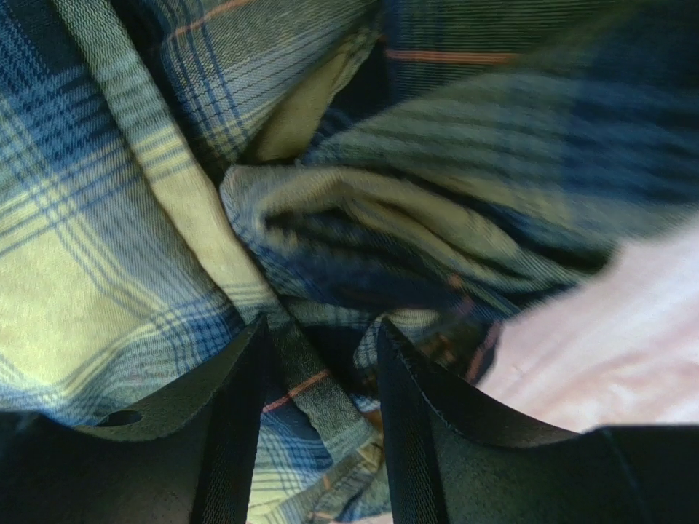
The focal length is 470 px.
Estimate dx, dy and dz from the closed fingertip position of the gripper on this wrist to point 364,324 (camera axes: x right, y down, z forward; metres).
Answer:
(0.013, -0.002, -0.011)

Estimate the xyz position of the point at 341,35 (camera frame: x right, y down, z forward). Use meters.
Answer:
(-0.002, -0.053, 0.110)

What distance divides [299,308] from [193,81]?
6.5 centimetres

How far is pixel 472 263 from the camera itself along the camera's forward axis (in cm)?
12.6

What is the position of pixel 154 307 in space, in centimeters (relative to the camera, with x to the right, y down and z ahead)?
(-5.2, 1.2, 12.3)

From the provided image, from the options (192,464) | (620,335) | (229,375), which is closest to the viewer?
(192,464)

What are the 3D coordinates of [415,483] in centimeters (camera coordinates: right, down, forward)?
(1.1, 3.7, 8.0)

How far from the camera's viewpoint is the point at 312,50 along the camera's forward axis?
109 millimetres

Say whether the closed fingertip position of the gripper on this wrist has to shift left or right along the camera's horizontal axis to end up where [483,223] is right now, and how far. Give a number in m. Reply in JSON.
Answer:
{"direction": "right", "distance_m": 0.042}

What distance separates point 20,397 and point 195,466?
100 millimetres

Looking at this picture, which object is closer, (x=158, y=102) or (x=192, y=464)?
(x=192, y=464)

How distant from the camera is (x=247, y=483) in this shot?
0.100m

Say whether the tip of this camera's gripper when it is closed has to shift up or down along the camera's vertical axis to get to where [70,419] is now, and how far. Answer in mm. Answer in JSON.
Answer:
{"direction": "down", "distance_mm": 27}

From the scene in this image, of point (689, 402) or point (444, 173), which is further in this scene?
point (689, 402)

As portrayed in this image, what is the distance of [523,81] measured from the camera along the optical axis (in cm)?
10.2

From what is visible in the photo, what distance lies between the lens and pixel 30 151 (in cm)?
10.0

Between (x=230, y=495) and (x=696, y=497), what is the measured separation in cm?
7.2

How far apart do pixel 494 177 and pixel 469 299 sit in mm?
35

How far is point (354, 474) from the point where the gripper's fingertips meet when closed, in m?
0.053

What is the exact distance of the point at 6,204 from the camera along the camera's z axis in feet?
0.338

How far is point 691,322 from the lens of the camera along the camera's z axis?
0.127m

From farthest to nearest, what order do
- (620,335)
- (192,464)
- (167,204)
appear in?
(620,335) > (167,204) > (192,464)

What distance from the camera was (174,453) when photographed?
0.053 metres

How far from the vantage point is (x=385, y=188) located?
0.119m

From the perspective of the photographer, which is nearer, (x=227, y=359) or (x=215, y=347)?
(x=227, y=359)

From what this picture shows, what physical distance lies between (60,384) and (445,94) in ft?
0.411

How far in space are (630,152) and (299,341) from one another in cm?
9.3
